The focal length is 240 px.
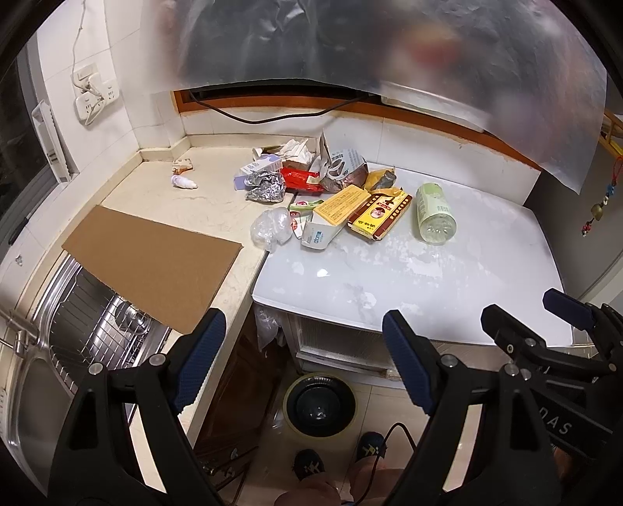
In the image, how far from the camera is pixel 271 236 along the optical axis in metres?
0.362

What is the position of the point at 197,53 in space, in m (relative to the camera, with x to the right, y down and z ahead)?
(-0.232, -0.414, 0.350)

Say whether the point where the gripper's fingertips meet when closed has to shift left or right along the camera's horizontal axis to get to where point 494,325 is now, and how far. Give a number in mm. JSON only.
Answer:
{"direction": "right", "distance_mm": 116}

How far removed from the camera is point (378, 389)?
34.55 inches

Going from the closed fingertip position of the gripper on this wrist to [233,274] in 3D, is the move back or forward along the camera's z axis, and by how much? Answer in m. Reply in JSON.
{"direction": "forward", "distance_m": 0.217}

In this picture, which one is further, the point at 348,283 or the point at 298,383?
the point at 298,383

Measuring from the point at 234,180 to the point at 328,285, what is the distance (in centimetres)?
28.6

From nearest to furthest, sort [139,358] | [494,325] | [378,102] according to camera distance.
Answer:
[494,325] → [139,358] → [378,102]

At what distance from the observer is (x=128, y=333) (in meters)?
0.280

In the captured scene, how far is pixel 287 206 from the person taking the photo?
442 millimetres

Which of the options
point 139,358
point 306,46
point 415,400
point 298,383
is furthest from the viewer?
point 298,383

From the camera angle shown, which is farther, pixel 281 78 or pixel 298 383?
pixel 298 383

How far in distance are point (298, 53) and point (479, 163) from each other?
46.5 cm

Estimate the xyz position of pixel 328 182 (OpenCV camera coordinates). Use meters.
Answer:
(0.042, -0.121, 0.445)

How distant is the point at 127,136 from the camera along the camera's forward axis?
549 millimetres

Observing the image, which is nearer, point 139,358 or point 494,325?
point 494,325

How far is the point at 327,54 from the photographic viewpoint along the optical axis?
0.348 m

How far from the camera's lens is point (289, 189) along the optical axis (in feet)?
1.558

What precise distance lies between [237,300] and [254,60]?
0.443 metres

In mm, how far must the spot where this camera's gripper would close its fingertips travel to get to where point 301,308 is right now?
194

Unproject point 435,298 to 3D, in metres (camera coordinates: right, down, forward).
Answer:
(0.193, 0.078, 0.318)

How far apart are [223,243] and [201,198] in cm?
16.3

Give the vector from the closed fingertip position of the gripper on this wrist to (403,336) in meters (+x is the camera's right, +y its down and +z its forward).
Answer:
(0.042, 0.004, -0.038)

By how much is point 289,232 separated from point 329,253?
6.9 cm

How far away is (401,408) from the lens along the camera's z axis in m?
0.807

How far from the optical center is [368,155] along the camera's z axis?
525 millimetres

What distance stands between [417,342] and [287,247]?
0.309 metres
